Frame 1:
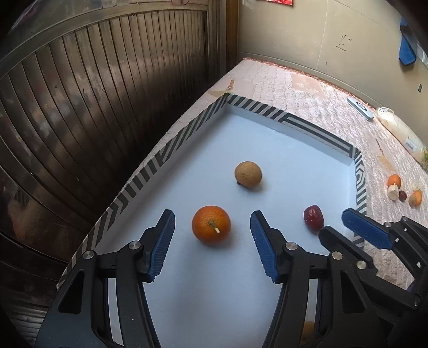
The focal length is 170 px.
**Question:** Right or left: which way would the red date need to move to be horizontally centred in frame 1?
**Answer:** Left

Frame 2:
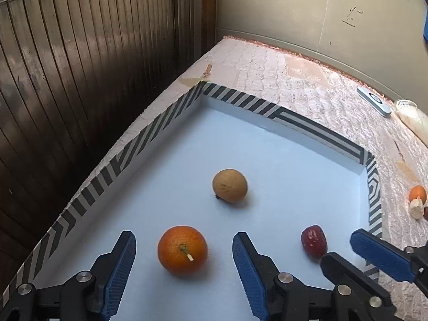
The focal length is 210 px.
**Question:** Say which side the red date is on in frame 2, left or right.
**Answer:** Right

